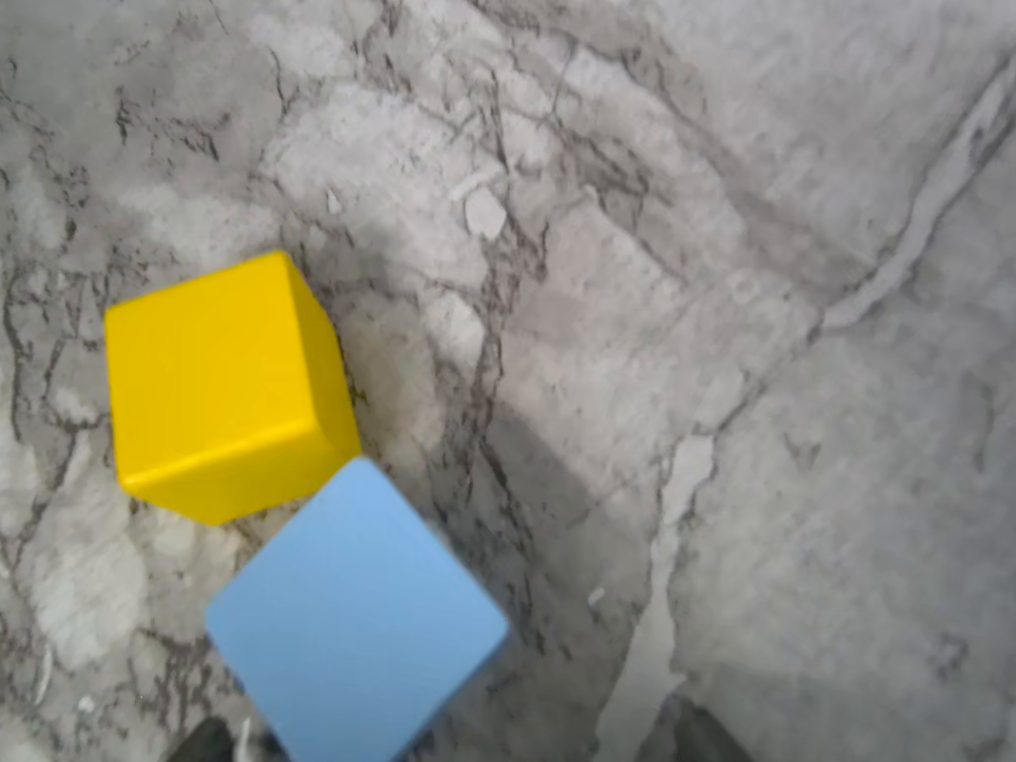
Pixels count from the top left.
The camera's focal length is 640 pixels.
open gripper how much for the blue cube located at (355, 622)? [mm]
30 millimeters
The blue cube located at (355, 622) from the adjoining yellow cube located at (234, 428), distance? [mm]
32 millimeters
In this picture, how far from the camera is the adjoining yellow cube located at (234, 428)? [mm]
94 millimeters
